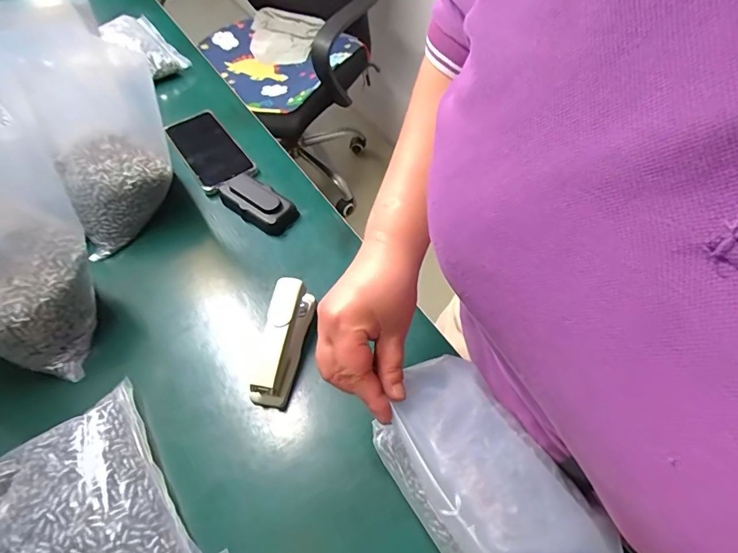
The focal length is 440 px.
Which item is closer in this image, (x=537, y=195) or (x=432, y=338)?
(x=537, y=195)

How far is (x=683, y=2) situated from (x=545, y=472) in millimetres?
287

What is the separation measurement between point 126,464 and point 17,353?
0.557ft

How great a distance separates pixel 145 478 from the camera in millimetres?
370

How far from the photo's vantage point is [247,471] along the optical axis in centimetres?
40.7

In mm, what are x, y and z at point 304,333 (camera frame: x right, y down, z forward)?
(-69, 60, 464)

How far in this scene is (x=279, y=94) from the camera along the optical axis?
1207 mm

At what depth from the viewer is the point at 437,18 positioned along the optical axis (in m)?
0.33

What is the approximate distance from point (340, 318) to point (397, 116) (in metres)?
1.58

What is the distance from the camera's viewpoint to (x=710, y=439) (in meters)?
0.13

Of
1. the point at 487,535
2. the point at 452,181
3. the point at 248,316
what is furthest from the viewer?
the point at 248,316

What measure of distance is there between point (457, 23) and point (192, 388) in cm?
40.4

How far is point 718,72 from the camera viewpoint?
0.12m

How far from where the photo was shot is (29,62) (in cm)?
45.7

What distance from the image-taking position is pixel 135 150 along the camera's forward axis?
52.4 cm

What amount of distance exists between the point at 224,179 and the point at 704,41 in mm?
544

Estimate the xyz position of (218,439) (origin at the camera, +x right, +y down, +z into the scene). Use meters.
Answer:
(-0.142, 0.154, 0.415)

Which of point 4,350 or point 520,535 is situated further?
point 4,350

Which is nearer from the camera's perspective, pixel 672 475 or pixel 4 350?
pixel 672 475

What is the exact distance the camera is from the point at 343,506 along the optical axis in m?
0.41

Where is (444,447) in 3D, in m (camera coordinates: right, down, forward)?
(0.055, 0.123, 0.317)

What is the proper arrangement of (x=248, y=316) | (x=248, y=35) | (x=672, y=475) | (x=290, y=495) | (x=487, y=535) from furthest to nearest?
1. (x=248, y=35)
2. (x=248, y=316)
3. (x=290, y=495)
4. (x=487, y=535)
5. (x=672, y=475)

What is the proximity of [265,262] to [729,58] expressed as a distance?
46.4 cm
